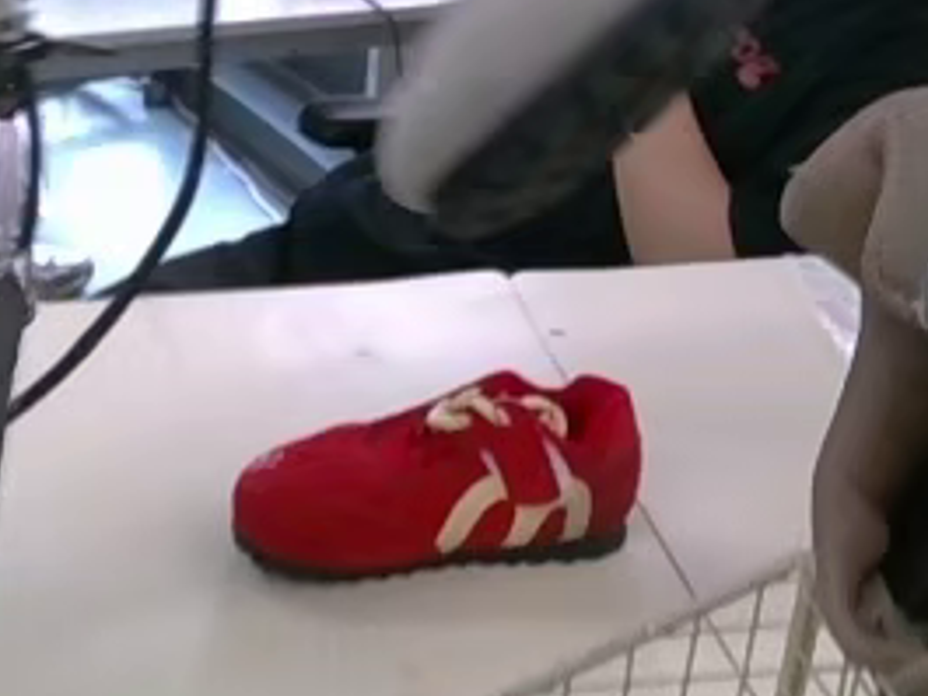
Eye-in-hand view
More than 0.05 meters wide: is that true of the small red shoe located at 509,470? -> Yep.
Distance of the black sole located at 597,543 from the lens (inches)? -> I'd estimate 21.4 inches.
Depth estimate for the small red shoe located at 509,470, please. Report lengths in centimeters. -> About 51.0 centimeters.
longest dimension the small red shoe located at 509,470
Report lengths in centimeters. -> Estimated 15.7 centimeters.
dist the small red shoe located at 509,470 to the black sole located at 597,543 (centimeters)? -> It's about 6.2 centimeters.
